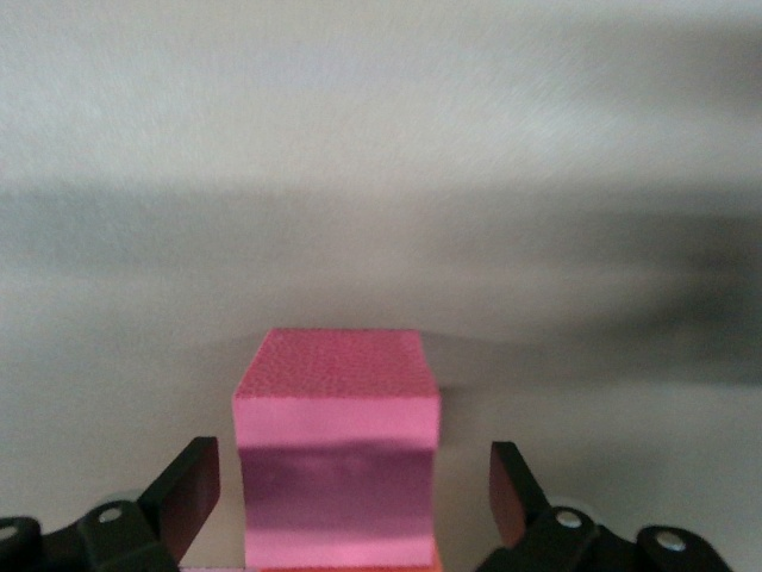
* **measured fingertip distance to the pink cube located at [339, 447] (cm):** 3.8
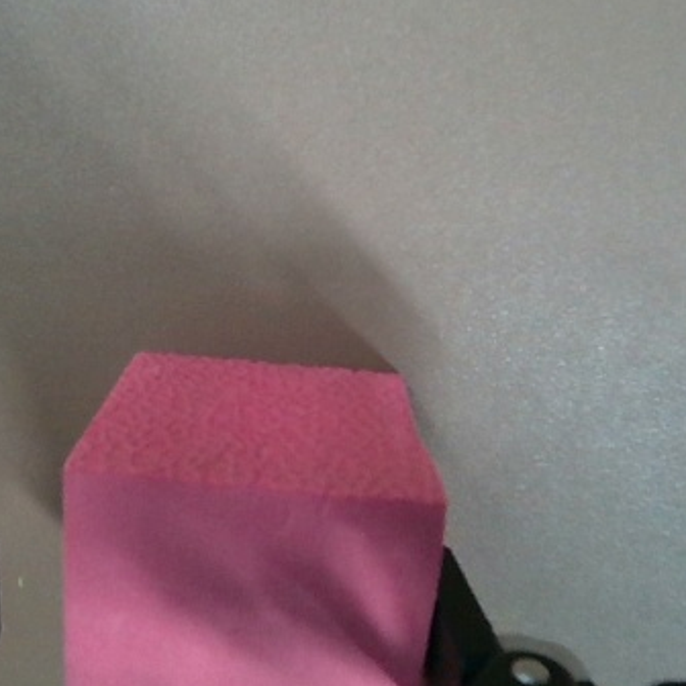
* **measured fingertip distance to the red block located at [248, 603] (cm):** 4.4
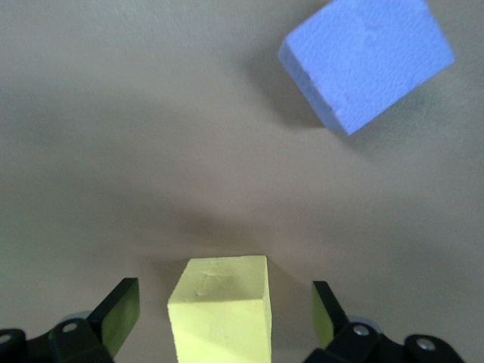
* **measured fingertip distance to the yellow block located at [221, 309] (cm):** 1.1
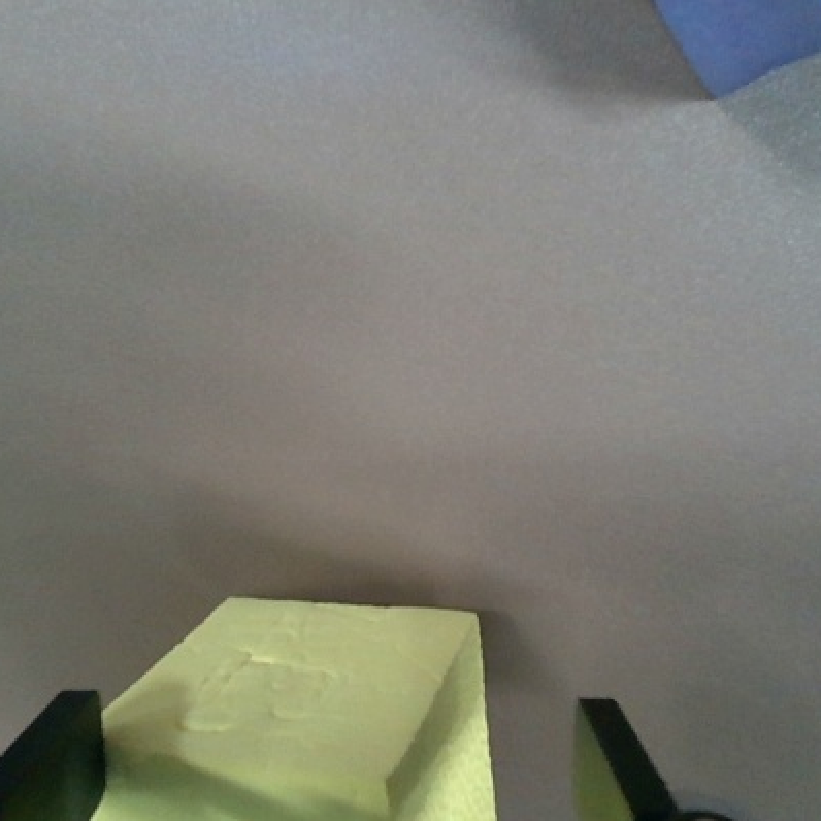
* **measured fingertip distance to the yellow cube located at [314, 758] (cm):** 3.0
